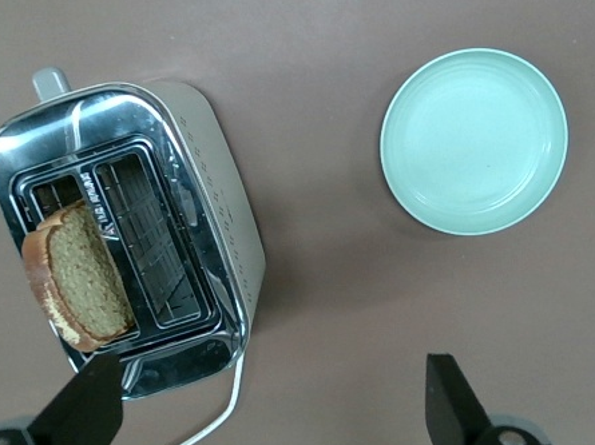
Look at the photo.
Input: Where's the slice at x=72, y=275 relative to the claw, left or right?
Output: left
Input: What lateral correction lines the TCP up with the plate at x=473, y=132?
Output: right 7.4in
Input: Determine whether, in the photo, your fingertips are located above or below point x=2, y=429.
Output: above
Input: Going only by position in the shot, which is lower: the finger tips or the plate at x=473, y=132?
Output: the finger tips
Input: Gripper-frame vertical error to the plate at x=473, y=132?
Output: up 2.6in
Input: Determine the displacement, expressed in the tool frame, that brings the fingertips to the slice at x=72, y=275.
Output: left 6.4in, down 1.4in, forward 8.2in
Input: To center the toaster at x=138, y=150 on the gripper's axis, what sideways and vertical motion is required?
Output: left 4.6in, up 2.2in
